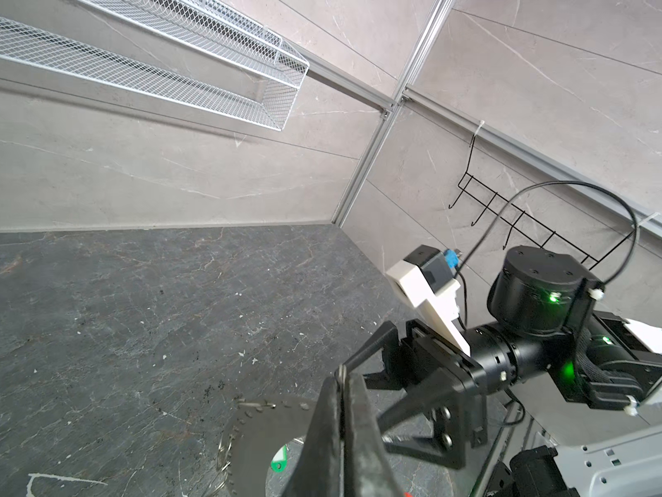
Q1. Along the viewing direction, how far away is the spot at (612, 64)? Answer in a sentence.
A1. The depth is 20.3 inches.

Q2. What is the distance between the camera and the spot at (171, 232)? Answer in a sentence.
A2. Its depth is about 24.9 inches.

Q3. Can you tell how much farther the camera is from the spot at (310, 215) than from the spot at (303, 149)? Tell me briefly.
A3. 7.3 inches behind.

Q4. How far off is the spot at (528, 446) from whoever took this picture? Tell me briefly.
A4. 23.6 inches or so.

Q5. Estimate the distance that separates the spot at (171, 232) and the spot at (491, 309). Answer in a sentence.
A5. The distance is about 25.0 inches.

